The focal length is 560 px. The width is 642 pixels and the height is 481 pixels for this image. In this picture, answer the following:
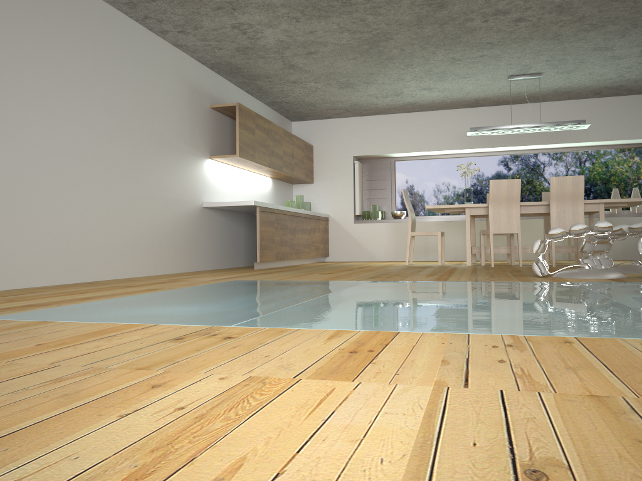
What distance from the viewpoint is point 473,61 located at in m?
6.62

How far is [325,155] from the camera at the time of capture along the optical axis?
376 inches

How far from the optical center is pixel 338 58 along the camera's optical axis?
255 inches

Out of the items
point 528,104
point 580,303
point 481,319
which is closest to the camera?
point 481,319

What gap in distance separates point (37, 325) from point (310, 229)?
6.50m

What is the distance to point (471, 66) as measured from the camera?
681 centimetres

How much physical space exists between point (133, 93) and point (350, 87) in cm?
331

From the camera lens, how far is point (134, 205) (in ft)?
17.2

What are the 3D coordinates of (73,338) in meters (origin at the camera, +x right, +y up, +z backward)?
(-0.76, -0.35, -1.71)

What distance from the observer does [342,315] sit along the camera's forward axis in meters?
2.16

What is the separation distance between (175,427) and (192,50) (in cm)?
586

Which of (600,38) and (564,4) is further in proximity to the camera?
(600,38)

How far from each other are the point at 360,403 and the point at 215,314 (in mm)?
1404

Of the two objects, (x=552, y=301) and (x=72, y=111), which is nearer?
(x=552, y=301)

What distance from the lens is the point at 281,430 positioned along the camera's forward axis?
0.83 m

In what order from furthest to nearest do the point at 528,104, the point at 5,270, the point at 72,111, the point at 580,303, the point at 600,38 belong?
the point at 528,104
the point at 600,38
the point at 72,111
the point at 5,270
the point at 580,303

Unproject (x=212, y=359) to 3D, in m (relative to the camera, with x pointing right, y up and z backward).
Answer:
(-0.27, -0.33, -1.37)

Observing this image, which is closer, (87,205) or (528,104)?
(87,205)

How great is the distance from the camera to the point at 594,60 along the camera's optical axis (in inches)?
262

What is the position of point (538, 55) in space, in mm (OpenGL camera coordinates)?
(2521, 1956, -6449)

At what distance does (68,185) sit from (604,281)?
407 cm

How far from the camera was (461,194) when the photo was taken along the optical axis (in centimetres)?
932

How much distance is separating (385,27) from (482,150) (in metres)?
4.09
